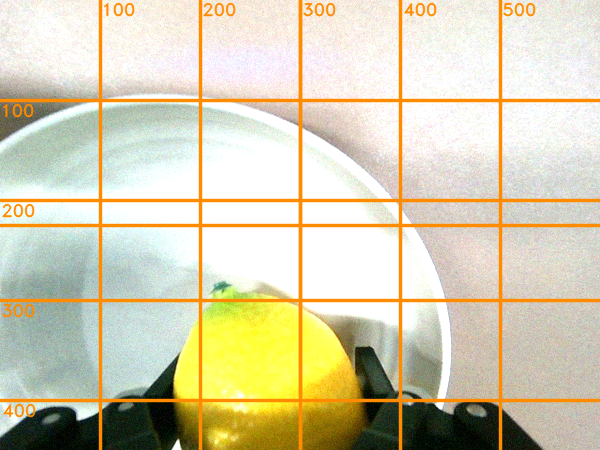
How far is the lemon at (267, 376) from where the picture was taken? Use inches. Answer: I'd estimate 4.2 inches.
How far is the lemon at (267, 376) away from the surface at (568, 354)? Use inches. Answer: About 5.4 inches apart.
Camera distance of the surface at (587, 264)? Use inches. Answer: The depth is 5.8 inches.
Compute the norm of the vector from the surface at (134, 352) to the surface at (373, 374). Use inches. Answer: Looks like 3.9 inches.
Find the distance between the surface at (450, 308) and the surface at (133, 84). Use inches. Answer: 6.0 inches or so.
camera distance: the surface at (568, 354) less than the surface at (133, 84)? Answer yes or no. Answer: no
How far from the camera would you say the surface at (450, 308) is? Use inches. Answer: 6.0 inches.
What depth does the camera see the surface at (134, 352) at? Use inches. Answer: Estimated at 6.0 inches.
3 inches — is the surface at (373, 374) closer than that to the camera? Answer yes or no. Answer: no
